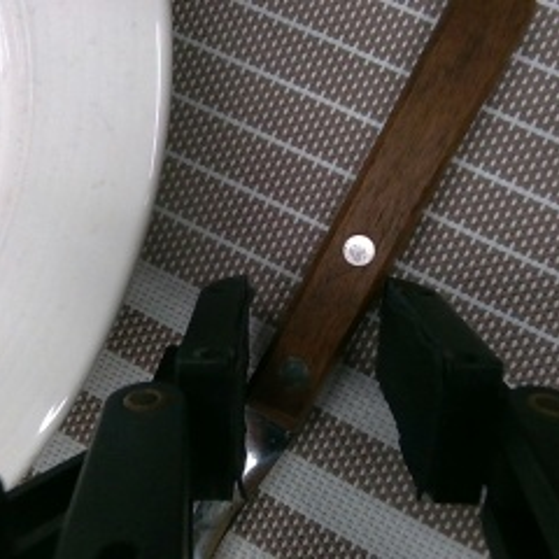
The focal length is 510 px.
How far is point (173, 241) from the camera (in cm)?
12.0
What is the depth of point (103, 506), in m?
0.049
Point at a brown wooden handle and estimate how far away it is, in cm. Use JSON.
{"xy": [480, 29], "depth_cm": 9.7}
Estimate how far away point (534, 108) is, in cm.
11.0
